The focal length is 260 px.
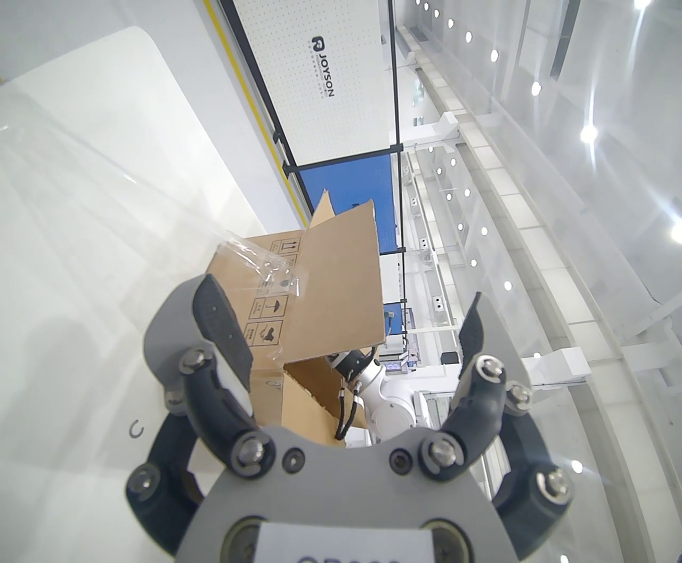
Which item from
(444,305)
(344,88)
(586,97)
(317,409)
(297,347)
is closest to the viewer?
(297,347)

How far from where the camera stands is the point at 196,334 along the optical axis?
7.8 cm

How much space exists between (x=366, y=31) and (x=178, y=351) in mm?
2388

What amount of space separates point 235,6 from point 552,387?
657.7 centimetres

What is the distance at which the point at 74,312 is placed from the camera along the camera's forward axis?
0.22 meters

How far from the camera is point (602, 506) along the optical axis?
143.14 inches

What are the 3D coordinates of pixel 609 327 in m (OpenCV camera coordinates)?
(4.472, 0.777, 4.032)

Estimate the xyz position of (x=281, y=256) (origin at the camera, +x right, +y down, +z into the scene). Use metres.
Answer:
(-0.098, -0.038, 0.381)

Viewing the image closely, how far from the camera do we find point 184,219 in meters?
0.36

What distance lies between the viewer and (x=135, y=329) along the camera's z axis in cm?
27.7

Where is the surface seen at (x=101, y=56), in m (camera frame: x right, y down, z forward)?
(-0.276, -0.253, 0.252)

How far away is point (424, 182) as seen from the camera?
25.419 ft

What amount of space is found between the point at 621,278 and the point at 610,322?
31.88 inches

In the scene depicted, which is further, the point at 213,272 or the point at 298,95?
the point at 298,95

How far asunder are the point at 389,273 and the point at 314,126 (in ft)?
7.31

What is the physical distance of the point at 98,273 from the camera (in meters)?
0.25

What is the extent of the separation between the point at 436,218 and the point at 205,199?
7861 mm

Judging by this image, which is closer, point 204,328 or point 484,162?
point 204,328

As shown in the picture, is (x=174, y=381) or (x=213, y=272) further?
(x=213, y=272)

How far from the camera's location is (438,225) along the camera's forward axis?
24.531 feet

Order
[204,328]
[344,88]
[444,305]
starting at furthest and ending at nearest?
[444,305] > [344,88] > [204,328]

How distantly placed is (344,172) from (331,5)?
1232 millimetres

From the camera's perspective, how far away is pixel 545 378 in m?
4.42
